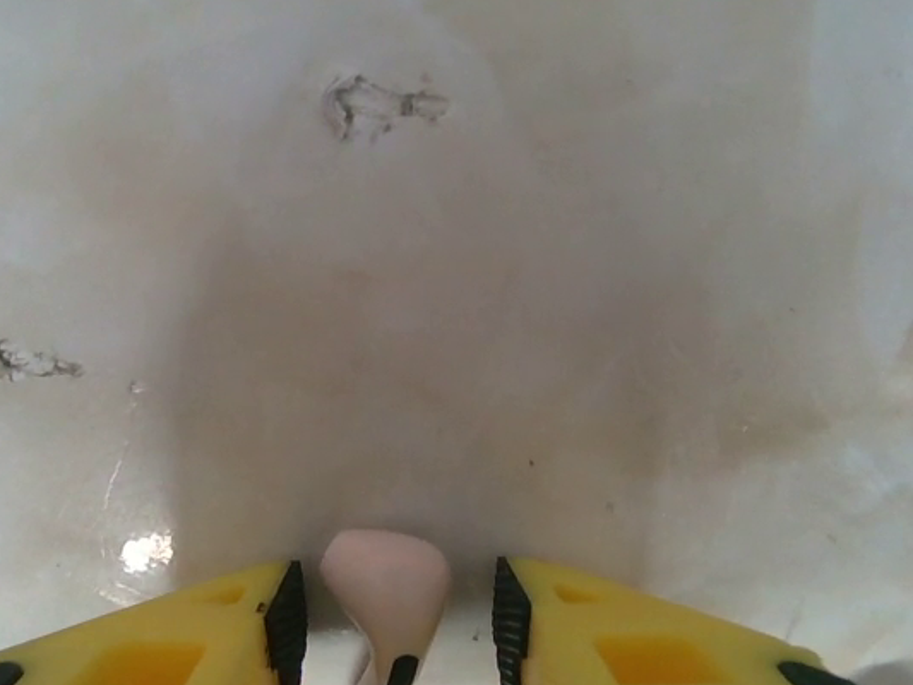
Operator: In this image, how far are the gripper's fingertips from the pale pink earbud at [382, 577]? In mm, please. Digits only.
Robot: 8
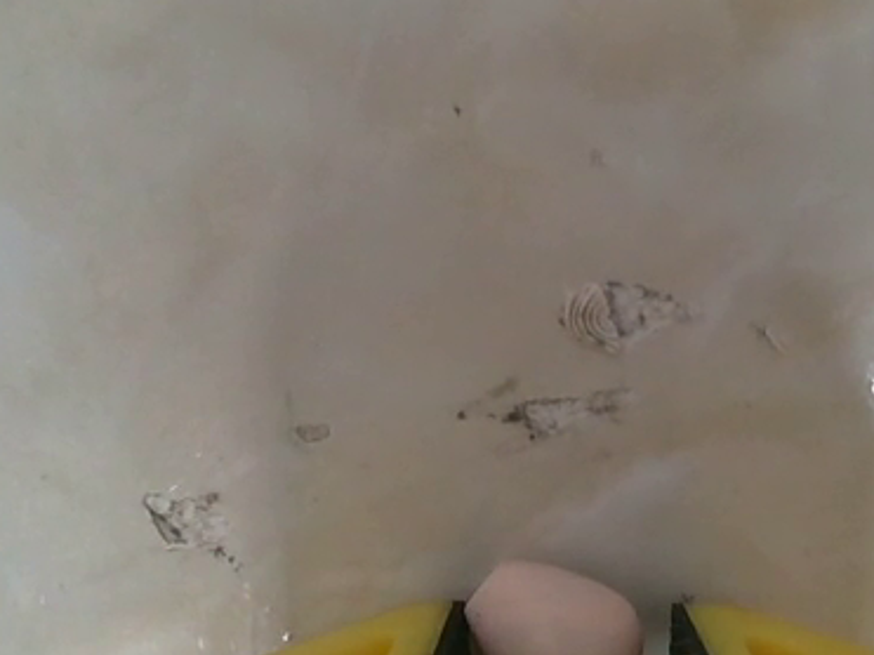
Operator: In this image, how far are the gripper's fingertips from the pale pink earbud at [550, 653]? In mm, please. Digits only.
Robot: 10
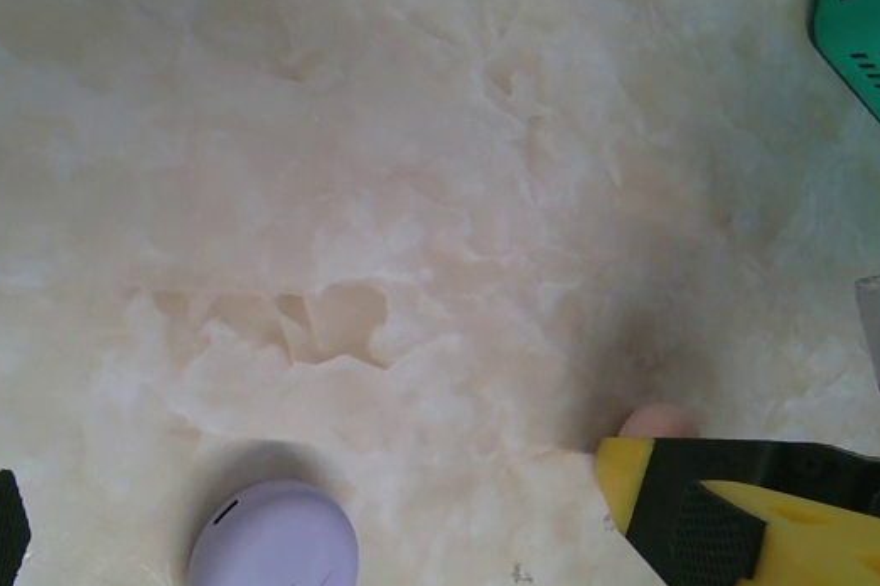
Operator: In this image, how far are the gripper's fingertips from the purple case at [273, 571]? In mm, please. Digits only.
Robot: 97
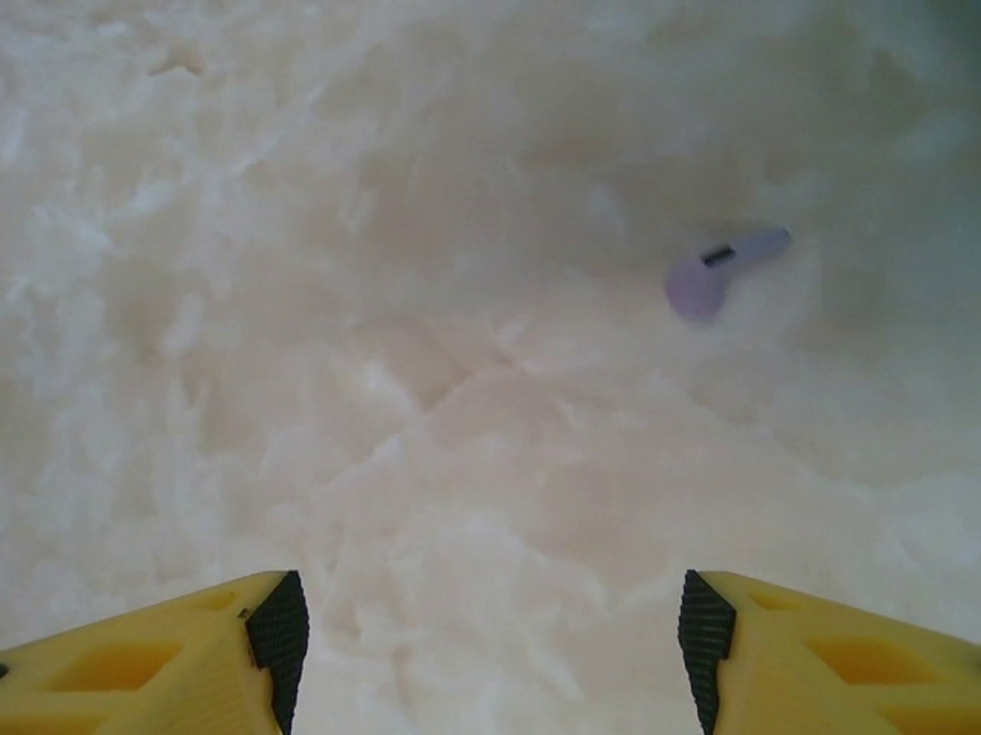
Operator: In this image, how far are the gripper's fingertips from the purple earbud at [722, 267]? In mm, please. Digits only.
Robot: 111
